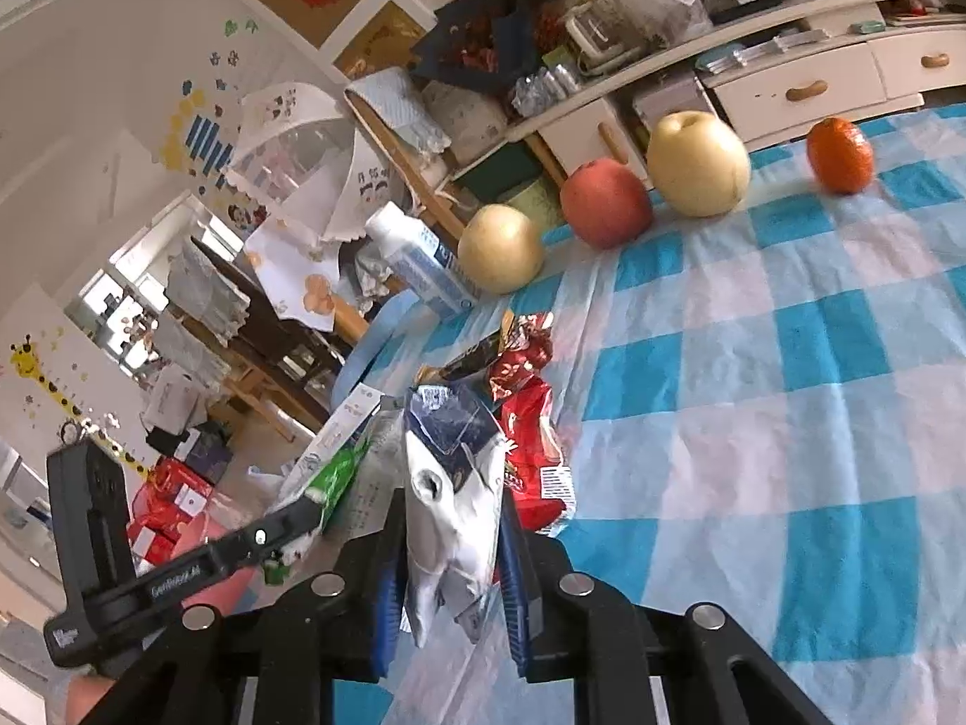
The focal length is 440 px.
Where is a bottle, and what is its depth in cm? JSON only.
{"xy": [407, 243], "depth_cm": 39.9}
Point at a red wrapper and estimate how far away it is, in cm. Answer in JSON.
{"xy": [535, 472], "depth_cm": 21.1}
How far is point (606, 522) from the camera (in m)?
0.181
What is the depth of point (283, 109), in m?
1.064
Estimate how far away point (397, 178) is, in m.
1.324
